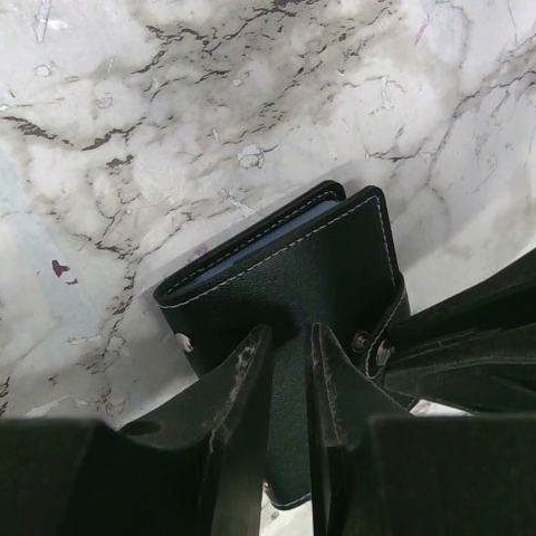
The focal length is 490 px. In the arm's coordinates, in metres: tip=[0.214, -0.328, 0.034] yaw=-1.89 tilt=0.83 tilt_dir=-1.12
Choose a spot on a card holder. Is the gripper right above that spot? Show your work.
Card holder: pixel (305, 273)
Going straight down, the gripper lands at: (254, 313)
Gap right in the picture ≈ 0.010 m
Gap up in the picture ≈ 0.016 m
Picture right, in the arm's axes = (cos(yaw), sin(yaw)) = (cos(-1.89), sin(-1.89)) = (-0.314, -0.949)
Picture up, in the arm's axes = (-sin(yaw), cos(yaw)) = (0.949, -0.314)
Move = gap right × picture right + gap up × picture up = 0.010 × (-0.314, -0.949) + 0.016 × (0.949, -0.314) = (0.012, -0.015) m
New position = tip + move = (0.214, -0.328) + (0.012, -0.015) = (0.226, -0.343) m
Length of the move = √(0.012² + (-0.015)²) = 0.019 m
Lined up (within 0.02 m)? 0.019 < 0.02, so yes
